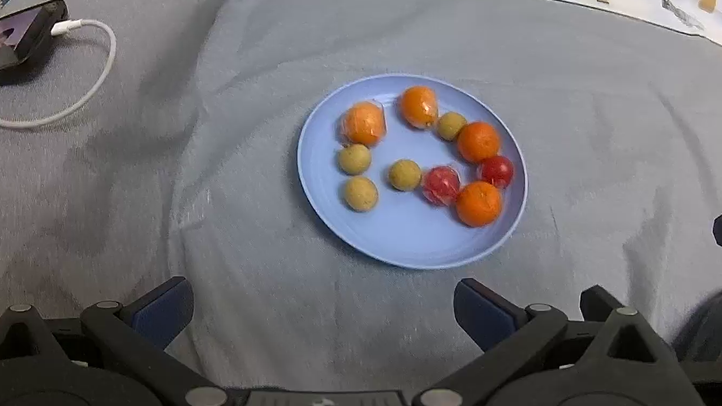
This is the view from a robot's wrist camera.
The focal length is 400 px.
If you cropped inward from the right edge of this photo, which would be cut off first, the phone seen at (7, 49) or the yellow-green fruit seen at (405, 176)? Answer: The yellow-green fruit.
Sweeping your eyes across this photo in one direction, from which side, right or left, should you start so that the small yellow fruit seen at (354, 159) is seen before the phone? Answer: Right.
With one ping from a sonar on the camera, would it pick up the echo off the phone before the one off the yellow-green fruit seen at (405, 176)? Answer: Yes.
